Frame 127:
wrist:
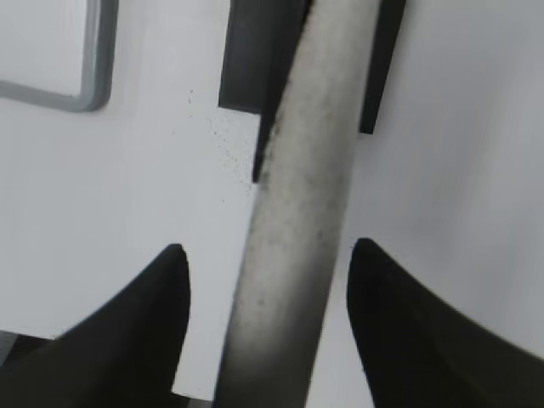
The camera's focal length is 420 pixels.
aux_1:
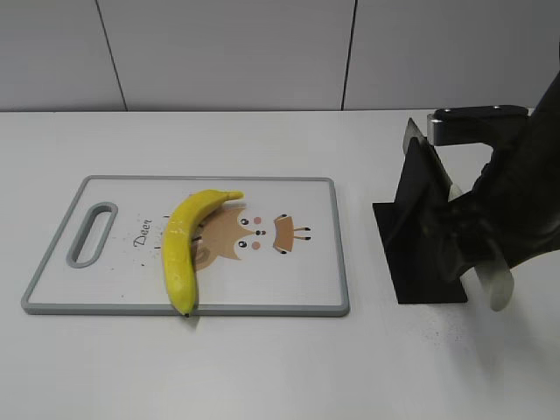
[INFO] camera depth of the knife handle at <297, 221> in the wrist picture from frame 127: 7.2 cm.
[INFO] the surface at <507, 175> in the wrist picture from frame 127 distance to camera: 21.2 cm.
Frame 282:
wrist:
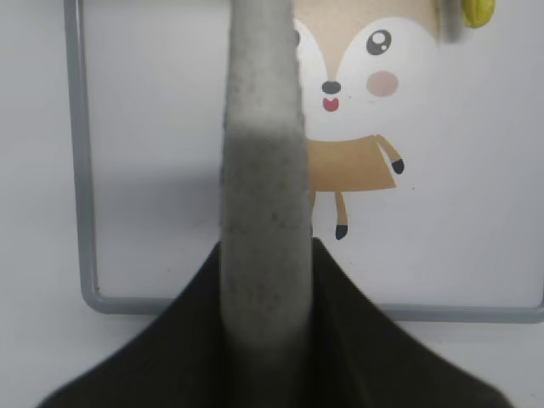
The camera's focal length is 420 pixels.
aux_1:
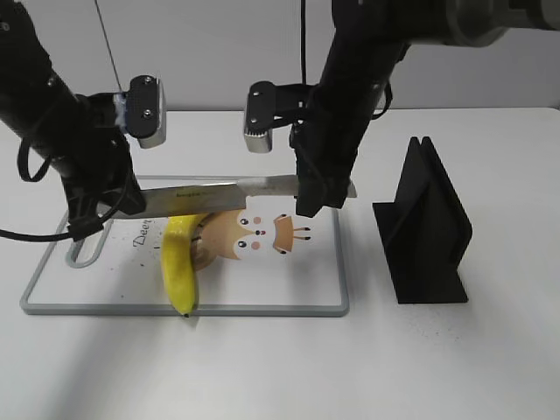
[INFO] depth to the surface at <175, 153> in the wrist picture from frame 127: 21.9 cm.
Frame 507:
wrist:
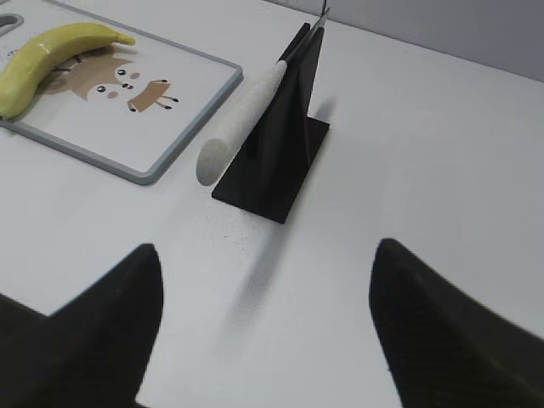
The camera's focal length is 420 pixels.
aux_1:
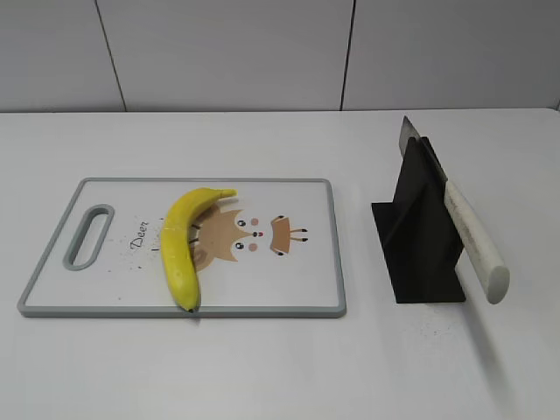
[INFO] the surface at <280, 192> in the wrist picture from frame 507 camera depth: 41.9 cm.
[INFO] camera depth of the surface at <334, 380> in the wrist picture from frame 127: 26.0 cm.
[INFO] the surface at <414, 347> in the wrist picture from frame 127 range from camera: 7.3 cm.
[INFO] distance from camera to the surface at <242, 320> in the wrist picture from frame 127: 7.8 cm.
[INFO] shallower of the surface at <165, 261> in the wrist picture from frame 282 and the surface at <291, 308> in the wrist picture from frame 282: The surface at <291, 308> in the wrist picture from frame 282.
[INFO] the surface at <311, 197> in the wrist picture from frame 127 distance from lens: 7.1 cm.
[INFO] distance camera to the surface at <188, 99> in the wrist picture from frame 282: 18.3 cm.
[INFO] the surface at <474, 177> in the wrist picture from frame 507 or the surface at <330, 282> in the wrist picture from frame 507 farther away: The surface at <474, 177> in the wrist picture from frame 507.
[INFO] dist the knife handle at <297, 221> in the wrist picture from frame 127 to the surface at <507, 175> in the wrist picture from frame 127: 18.2 cm.
